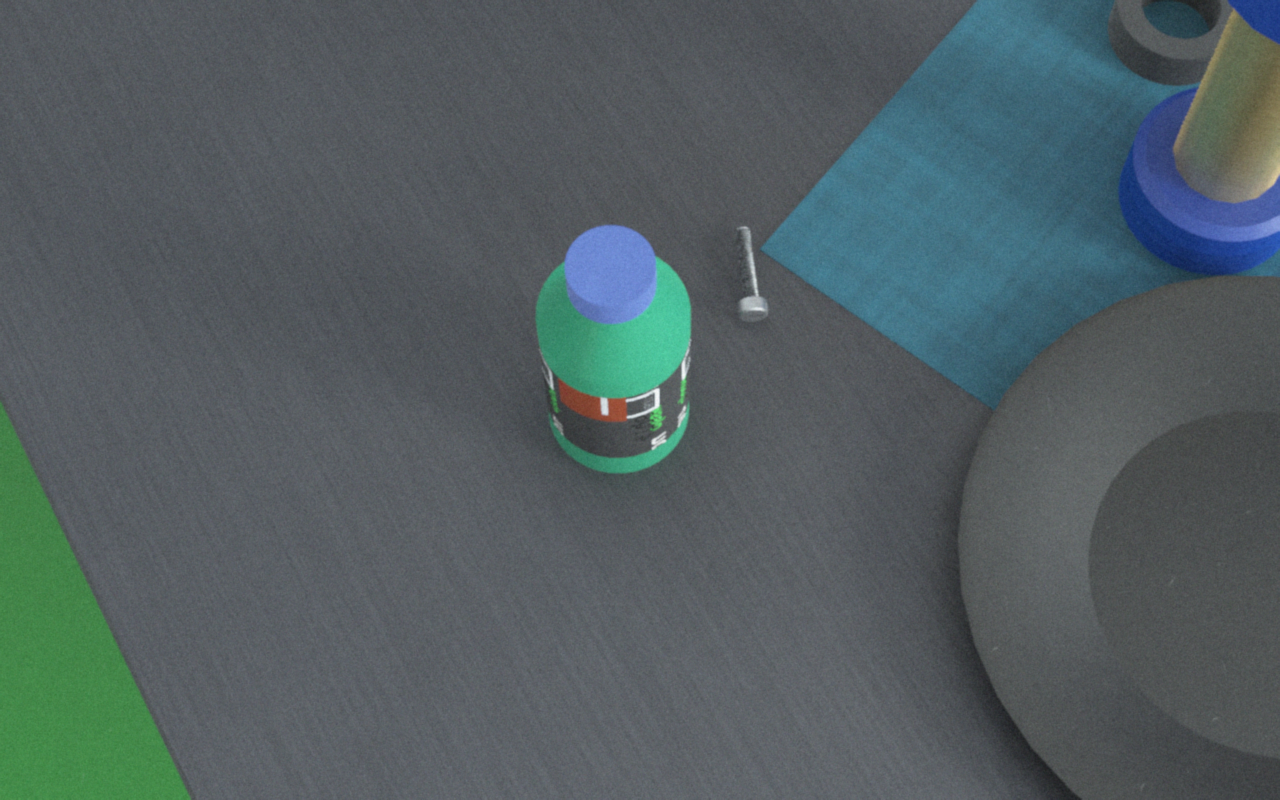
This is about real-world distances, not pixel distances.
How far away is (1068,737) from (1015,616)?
46mm

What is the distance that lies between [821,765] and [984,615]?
7.8 cm

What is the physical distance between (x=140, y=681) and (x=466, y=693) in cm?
11.7

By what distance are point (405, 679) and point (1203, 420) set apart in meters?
0.31

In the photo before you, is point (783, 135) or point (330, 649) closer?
point (330, 649)

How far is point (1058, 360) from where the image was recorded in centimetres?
73.8

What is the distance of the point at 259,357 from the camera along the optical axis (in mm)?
765

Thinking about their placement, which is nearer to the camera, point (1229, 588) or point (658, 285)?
point (658, 285)

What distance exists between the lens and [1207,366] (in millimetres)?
746

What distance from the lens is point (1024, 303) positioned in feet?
2.52

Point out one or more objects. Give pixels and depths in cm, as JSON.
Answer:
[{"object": "bottle", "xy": [615, 351], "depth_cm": 66.3}, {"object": "bolt", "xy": [751, 300], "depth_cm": 75.9}]

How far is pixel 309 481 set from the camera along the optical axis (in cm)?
74.4

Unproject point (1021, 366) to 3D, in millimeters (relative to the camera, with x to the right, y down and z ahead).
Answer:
(146, -13, 758)

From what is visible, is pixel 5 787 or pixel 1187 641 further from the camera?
pixel 5 787

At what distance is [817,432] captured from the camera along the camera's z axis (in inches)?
29.49

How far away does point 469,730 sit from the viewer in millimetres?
704

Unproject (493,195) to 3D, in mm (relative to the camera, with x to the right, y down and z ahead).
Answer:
(-59, -82, 793)

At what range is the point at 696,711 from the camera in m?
0.71
